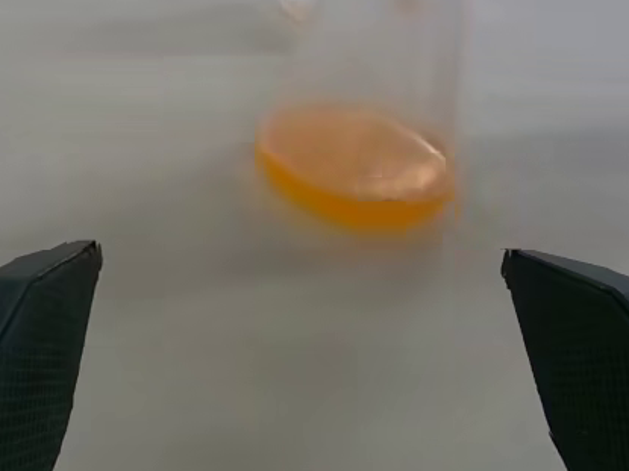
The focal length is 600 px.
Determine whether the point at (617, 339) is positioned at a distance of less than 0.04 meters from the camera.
no
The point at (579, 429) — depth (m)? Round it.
roughly 0.08 meters
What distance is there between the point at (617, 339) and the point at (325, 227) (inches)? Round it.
roughly 6 inches
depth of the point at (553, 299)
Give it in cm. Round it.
roughly 9 centimeters
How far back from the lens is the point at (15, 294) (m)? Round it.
roughly 0.07 meters
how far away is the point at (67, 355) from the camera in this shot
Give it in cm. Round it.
roughly 8 centimeters
